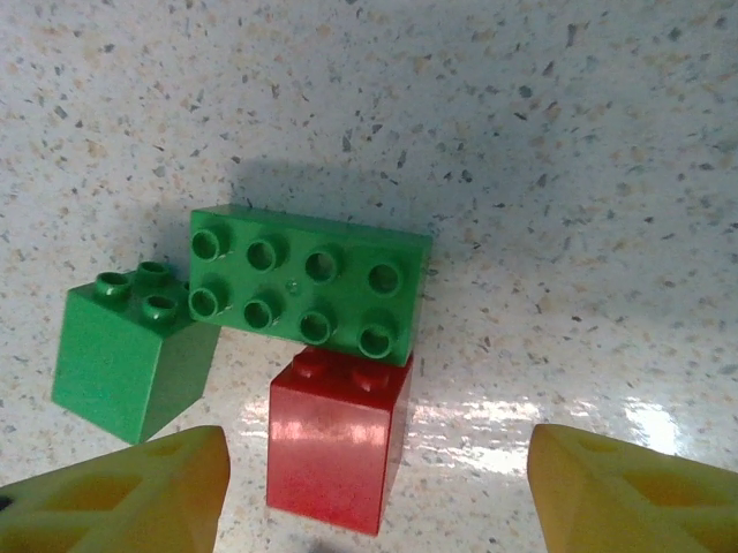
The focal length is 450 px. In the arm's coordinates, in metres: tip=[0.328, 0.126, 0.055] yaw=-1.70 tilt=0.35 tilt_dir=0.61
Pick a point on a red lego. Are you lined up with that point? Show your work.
Red lego: pixel (337, 403)
Going straight down, the gripper lands at: (391, 416)
Error right in the image ≈ -0.013 m
Error up in the image ≈ 0.002 m
Image right, in the arm's axes = (cos(yaw), sin(yaw)) = (cos(-1.70), sin(-1.70)) = (-0.129, -0.992)
Image up, in the arm's axes = (-sin(yaw), cos(yaw)) = (0.992, -0.129)
Move = error right × image right + error up × image up = -0.013 × (-0.129, -0.992) + 0.002 × (0.992, -0.129) = (0.004, 0.013) m
New position = tip + move = (0.328, 0.126) + (0.004, 0.013) = (0.332, 0.139) m
Length of the move = √(0.004² + 0.013²) = 0.014 m
Lined up (within 0.02 m)? 0.014 < 0.02, so yes
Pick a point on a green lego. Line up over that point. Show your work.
Green lego: pixel (134, 360)
Going straight down, the gripper lands at: (391, 416)
Error right in the image ≈ -0.071 m
Error up in the image ≈ 0.009 m
Image right, in the arm's axes = (cos(yaw), sin(yaw)) = (cos(-1.70), sin(-1.70)) = (-0.129, -0.992)
Image up, in the arm's axes = (-sin(yaw), cos(yaw)) = (0.992, -0.129)
Move = error right × image right + error up × image up = -0.071 × (-0.129, -0.992) + 0.009 × (0.992, -0.129) = (0.018, 0.069) m
New position = tip + move = (0.328, 0.126) + (0.018, 0.069) = (0.346, 0.195) m
Length of the move = √(0.018² + 0.069²) = 0.071 m
Already lined up (within 0.02 m)? 0.071 ≥ 0.02, so no
